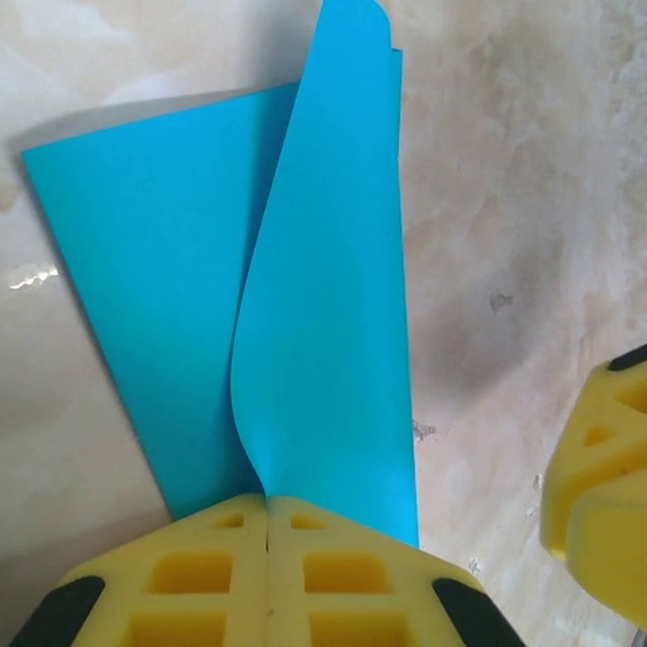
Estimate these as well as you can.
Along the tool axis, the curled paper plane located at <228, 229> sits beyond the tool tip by 0.6 inches.
